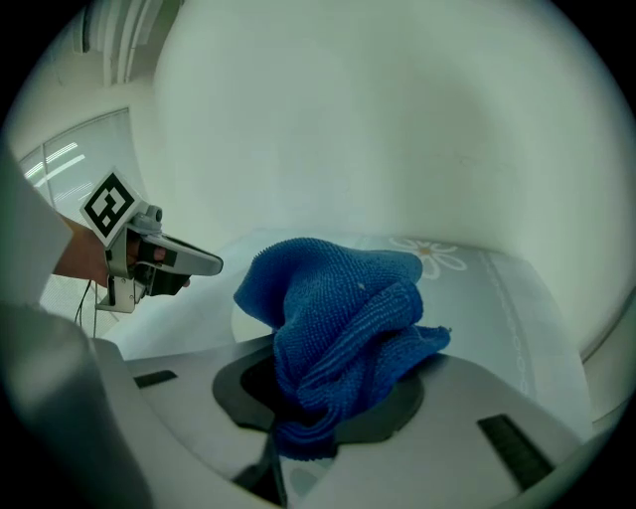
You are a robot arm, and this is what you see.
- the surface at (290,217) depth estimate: 478 mm
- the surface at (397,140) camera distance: 229 mm
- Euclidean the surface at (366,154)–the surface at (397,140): 68 mm
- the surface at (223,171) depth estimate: 497 mm
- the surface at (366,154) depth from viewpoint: 274 mm
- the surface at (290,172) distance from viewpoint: 390 mm
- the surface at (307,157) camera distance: 342 mm
